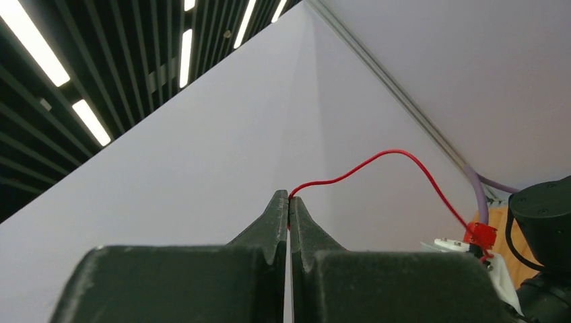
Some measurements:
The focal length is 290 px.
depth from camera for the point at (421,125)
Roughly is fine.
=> Roughly 3 feet
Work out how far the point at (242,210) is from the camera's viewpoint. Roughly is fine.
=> Roughly 2 feet
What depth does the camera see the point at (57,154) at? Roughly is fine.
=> Roughly 8 feet
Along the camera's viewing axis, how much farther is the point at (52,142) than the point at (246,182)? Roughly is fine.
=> Roughly 5 feet
